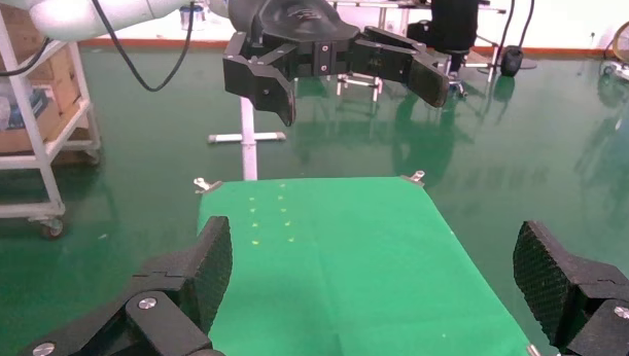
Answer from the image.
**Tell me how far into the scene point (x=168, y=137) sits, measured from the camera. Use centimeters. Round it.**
311cm.

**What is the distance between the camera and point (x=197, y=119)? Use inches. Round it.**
132in.

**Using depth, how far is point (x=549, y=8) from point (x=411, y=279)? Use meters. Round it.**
4.62m.

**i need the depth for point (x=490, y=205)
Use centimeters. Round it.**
258cm.

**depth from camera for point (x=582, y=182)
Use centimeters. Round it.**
280cm.

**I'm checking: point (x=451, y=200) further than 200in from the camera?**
No.

